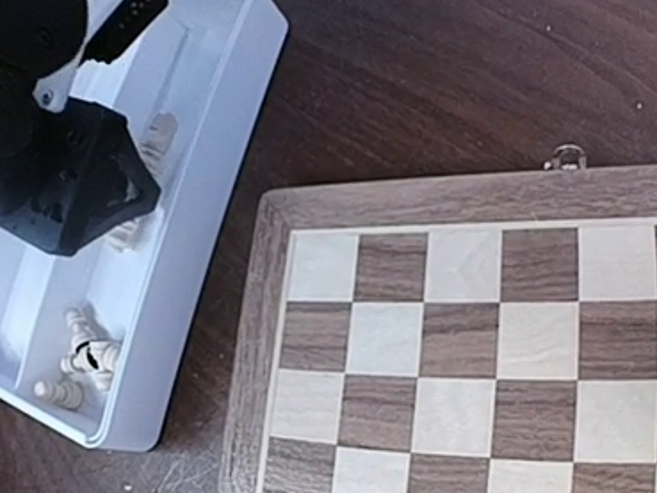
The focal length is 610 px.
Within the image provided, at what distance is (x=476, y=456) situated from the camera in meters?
0.208

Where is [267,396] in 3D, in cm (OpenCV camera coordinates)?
(-2.6, 6.3, 25.1)

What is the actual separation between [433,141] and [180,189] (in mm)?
126

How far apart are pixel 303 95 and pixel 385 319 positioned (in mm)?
149

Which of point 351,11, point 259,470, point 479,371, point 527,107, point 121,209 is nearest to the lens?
point 479,371

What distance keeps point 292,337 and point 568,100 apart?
0.168m

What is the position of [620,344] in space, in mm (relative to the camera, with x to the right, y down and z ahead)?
(106, 36, 200)

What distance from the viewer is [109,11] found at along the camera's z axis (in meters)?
0.249

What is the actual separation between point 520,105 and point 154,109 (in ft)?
0.752

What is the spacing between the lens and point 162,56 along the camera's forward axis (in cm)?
37.5

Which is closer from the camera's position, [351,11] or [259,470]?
[259,470]

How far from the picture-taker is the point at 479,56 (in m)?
0.293

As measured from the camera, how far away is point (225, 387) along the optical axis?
0.953 ft

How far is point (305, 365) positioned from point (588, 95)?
0.590ft

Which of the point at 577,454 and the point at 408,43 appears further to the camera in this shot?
the point at 408,43

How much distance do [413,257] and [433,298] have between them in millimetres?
20

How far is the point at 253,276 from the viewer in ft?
0.900

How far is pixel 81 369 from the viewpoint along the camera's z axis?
32.0 centimetres

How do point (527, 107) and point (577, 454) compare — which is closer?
point (577, 454)

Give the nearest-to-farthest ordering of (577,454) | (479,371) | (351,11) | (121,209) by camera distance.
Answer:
1. (577,454)
2. (479,371)
3. (121,209)
4. (351,11)

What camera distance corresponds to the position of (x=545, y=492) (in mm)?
194

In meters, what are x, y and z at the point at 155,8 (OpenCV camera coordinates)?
(-0.086, -0.118, 0.276)

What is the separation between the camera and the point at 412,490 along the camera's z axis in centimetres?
21.4
